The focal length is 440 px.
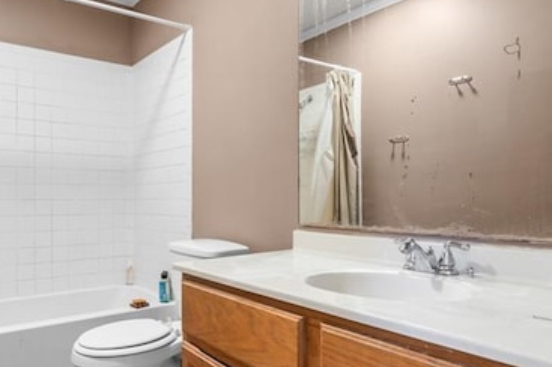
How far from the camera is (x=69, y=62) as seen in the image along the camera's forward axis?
2847mm

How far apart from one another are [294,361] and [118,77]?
264 cm

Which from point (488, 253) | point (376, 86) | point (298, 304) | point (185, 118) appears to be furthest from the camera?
point (185, 118)

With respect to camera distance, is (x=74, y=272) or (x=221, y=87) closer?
(x=221, y=87)

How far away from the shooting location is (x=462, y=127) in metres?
1.33

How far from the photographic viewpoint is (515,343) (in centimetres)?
68

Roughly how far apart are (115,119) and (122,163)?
311 millimetres

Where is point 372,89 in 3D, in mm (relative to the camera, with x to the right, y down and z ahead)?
(328, -324, 1574)

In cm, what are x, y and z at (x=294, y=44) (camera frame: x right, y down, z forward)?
(7, -57, 183)

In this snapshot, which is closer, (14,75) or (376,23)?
(376,23)

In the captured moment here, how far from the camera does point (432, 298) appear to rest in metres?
1.20

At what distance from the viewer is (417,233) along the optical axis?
142 centimetres

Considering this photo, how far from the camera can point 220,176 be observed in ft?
7.14

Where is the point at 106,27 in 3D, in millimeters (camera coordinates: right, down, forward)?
(-1193, -1078, 3006)

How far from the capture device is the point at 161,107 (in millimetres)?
2727

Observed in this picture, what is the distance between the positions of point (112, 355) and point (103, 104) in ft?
6.36

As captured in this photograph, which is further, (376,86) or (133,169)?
(133,169)

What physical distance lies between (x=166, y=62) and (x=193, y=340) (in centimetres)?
187

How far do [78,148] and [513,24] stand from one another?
2.57 metres

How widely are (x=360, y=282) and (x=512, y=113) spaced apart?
63 cm

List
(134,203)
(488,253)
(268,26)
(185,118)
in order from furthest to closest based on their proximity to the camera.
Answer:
1. (134,203)
2. (185,118)
3. (268,26)
4. (488,253)

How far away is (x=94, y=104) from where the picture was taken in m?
2.95

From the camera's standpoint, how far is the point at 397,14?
1506mm
